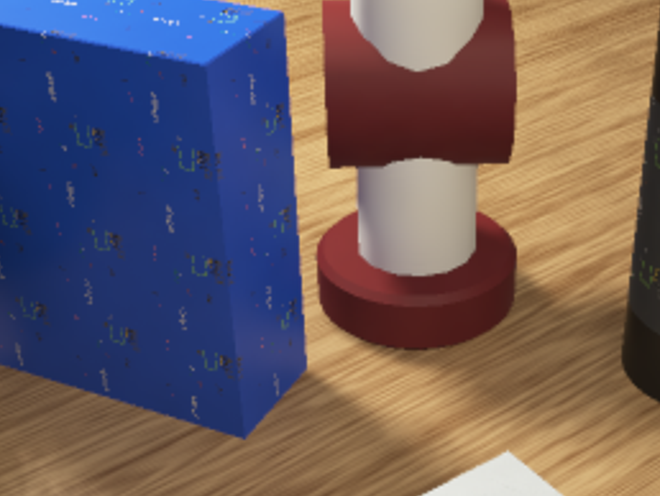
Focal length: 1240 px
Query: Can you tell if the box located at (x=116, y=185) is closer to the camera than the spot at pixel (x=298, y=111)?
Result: yep
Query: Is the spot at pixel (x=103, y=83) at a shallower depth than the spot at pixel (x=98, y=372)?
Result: yep
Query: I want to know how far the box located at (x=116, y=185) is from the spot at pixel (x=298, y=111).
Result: 0.376 m
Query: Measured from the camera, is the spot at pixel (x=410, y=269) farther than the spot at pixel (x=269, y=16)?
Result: yep
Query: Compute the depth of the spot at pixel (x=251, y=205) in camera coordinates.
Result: 0.564 m
